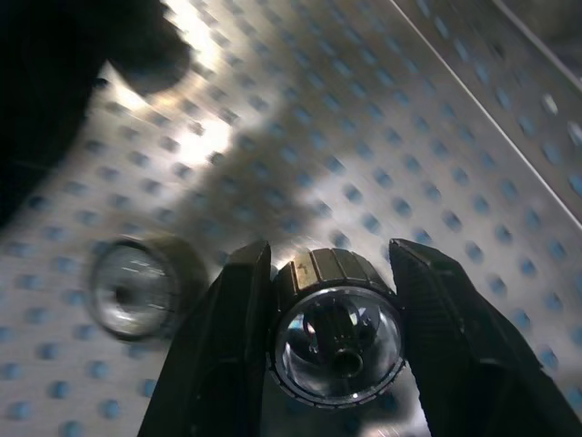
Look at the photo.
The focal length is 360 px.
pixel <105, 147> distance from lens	5.9 inches
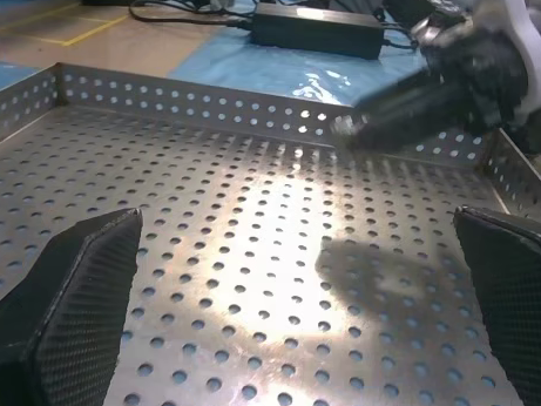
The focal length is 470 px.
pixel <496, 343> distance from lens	3.5 inches
